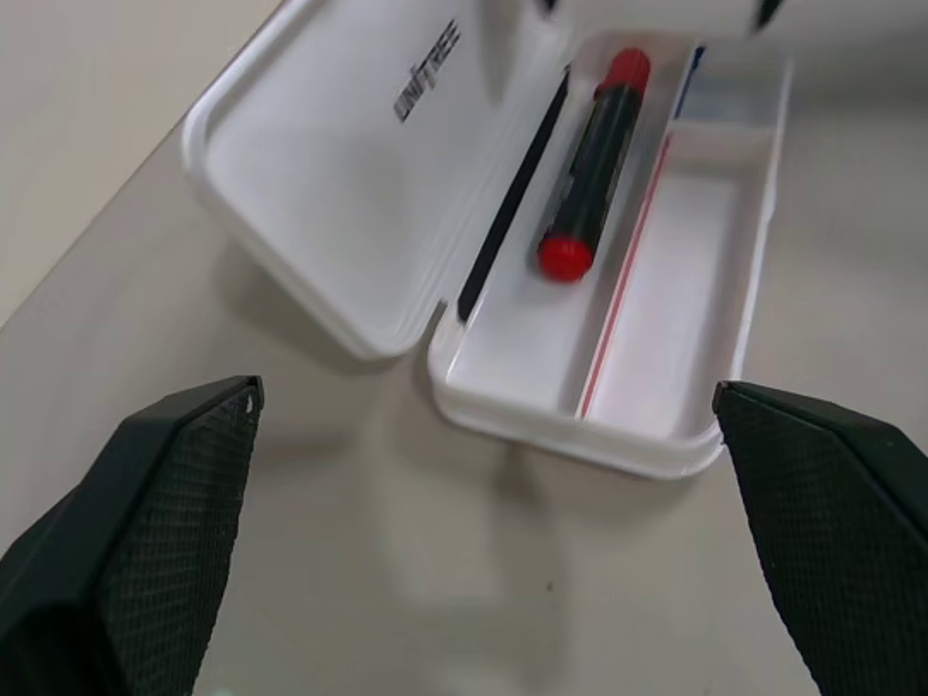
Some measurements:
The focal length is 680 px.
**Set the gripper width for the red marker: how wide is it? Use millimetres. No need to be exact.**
18 mm

